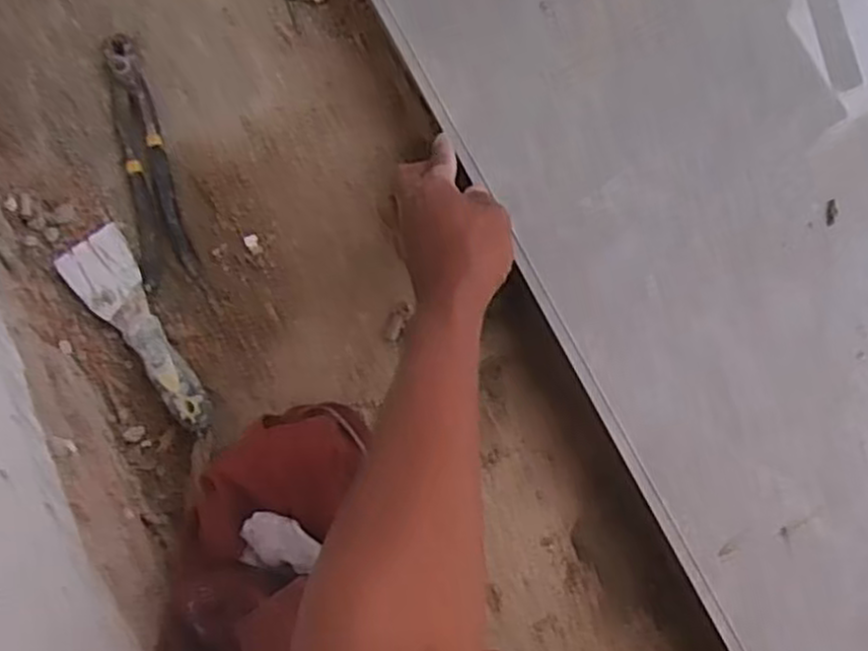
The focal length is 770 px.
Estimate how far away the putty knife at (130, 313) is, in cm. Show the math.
Opposite edges: (81, 240), (205, 427)
True size parallel to the image plane: about 18.5 cm
Size in the image = sqrt((205 - 81)^2 + (427 - 240)^2) = 224 px
Distance = focal length * true size / size in the image = 770 * 18.5 / 224 = 63.6 cm
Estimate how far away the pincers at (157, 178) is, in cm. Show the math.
Opposite edges: (121, 35), (189, 279)
True size parallel to the image plane: about 21.3 cm
Size in the image = sqrt((189 - 121)^2 + (279 - 35)^2) = 253 px
Distance = focal length * true size / size in the image = 770 * 21.3 / 253 = 64.8 cm
